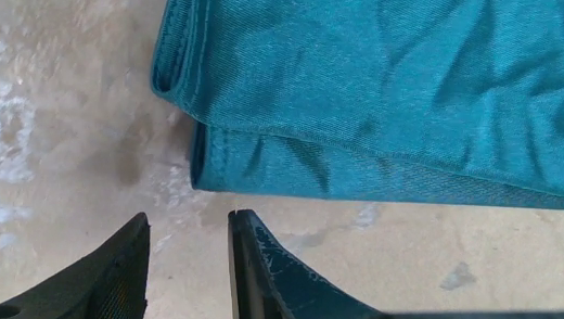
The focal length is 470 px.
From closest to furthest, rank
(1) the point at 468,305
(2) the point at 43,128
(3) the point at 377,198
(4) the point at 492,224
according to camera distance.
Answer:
(2) the point at 43,128, (3) the point at 377,198, (4) the point at 492,224, (1) the point at 468,305

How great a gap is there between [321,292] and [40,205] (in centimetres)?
10.8

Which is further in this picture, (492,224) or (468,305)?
(468,305)

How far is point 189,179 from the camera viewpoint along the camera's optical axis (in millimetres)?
163

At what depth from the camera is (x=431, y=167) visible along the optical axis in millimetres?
189

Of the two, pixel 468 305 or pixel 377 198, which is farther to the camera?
pixel 468 305

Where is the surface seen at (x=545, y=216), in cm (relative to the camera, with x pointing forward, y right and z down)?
(23.0, 11.9, 2.6)

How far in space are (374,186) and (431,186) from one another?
0.025 metres

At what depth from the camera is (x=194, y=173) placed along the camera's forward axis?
15.9 cm

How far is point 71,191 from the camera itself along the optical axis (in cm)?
15.1

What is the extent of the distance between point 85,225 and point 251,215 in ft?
0.202

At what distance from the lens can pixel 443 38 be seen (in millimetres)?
167

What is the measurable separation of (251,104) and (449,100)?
0.251 ft

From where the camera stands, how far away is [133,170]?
0.155m

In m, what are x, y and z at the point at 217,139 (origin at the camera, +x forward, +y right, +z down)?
(0.151, -0.022, -0.007)

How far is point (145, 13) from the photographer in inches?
5.24

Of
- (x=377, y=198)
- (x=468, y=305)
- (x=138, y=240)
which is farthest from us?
(x=468, y=305)

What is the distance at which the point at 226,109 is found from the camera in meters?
0.145

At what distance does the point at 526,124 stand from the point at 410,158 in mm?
51

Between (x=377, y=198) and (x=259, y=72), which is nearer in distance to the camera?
(x=259, y=72)

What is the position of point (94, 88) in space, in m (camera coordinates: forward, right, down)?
(0.138, -0.058, -0.022)

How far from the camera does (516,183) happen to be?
208 millimetres

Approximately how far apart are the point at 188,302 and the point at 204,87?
9.5 centimetres
